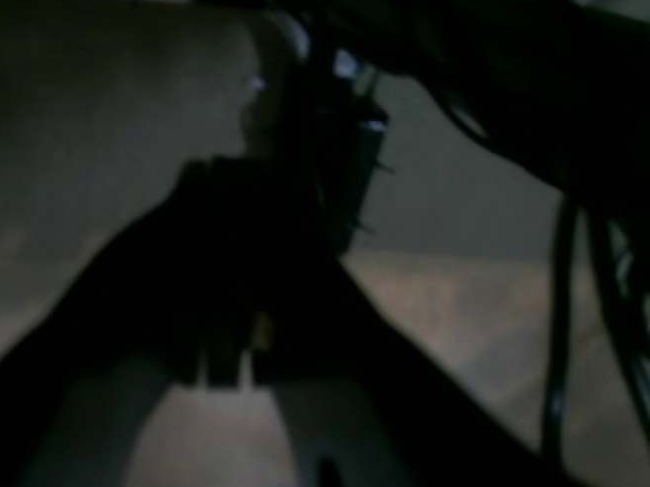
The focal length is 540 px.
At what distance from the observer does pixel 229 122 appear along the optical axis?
653 mm

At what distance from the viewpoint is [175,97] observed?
61.8 centimetres

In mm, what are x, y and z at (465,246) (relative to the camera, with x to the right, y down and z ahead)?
(213, 4, 909)

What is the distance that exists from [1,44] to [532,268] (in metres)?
0.860

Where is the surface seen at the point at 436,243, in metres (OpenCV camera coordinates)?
(0.165, -0.001, 0.887)

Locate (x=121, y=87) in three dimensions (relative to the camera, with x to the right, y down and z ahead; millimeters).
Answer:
(-237, -183, 594)

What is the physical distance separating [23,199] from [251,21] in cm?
36.0

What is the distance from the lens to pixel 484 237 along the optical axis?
91.2cm

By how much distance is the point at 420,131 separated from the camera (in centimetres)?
76.6

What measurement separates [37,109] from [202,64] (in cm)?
20.3

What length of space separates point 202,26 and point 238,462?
742 millimetres

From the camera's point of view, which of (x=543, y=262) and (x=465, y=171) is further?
(x=543, y=262)

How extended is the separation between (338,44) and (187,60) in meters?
0.178

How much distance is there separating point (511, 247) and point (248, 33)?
0.562 m

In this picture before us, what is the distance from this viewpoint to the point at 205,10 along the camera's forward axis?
1.892 ft

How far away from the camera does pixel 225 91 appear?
0.631 metres

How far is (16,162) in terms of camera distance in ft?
1.975

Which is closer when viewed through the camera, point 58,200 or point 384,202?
point 58,200

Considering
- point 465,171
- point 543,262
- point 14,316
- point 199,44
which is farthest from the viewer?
point 543,262

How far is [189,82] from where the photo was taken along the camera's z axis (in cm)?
61.3

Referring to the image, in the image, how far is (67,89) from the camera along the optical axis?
576 millimetres

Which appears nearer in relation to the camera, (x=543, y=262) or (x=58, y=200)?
(x=58, y=200)

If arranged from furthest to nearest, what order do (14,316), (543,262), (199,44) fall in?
(543,262) → (14,316) → (199,44)
